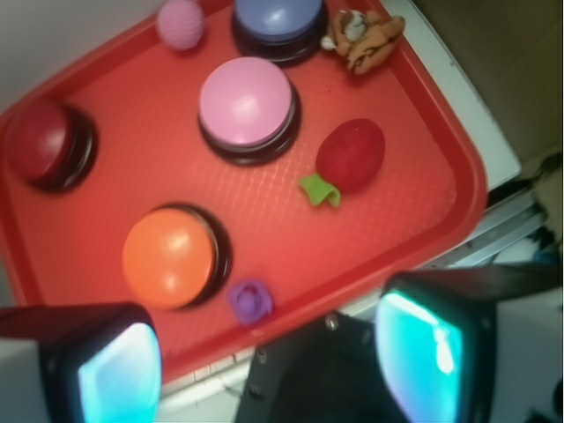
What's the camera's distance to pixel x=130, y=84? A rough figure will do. 27 centimetres
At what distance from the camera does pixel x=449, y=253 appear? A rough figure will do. 23 centimetres
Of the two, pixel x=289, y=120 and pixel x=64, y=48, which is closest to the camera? pixel x=289, y=120
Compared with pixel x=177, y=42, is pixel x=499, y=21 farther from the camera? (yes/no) no
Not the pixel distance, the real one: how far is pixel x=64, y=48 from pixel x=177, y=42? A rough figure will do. 12 centimetres
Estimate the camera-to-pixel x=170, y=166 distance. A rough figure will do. 25 centimetres
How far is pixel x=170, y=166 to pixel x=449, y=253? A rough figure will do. 24 centimetres
